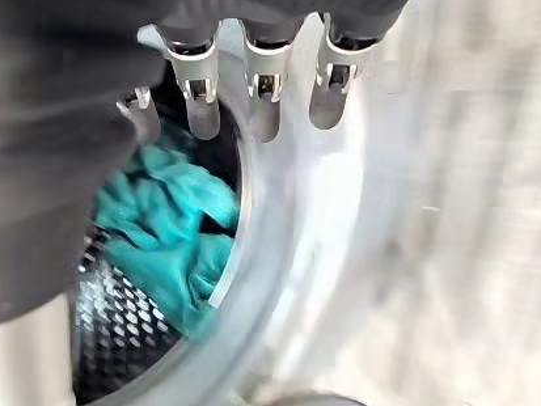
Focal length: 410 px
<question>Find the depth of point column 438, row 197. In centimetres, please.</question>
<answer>59.2</answer>
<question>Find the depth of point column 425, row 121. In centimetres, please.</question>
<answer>56.8</answer>
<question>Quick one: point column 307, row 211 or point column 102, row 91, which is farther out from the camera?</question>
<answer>point column 307, row 211</answer>
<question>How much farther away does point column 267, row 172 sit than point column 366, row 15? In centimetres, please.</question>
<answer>30.3</answer>
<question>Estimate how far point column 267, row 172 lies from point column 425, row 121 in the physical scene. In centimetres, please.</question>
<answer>27.5</answer>
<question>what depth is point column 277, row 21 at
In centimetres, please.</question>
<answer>9.4</answer>
